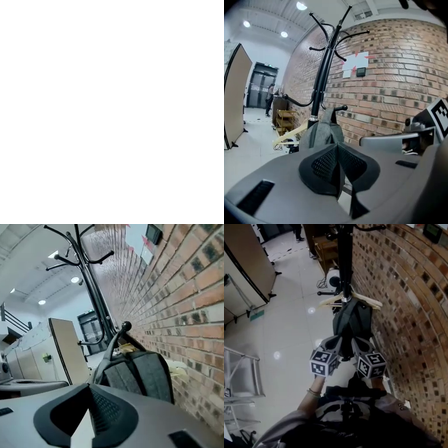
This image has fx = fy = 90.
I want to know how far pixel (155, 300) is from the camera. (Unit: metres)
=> around 0.6 m
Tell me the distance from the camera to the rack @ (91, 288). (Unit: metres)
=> around 0.3 m
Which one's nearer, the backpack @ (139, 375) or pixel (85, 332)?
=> the backpack @ (139, 375)
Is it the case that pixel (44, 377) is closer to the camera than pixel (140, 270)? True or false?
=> false
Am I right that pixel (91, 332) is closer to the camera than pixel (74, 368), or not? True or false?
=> false
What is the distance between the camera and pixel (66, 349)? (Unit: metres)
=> around 1.6 m
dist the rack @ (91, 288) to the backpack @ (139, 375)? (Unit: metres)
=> around 0.3 m
